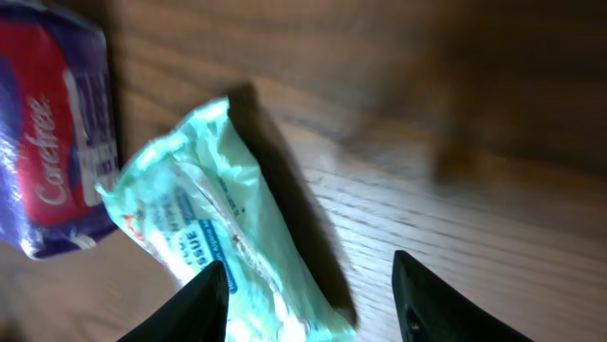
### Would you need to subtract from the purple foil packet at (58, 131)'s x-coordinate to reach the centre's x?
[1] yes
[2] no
2

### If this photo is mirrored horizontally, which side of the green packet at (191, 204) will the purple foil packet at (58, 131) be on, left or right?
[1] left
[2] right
2

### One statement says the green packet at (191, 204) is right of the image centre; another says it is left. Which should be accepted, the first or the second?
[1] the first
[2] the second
2

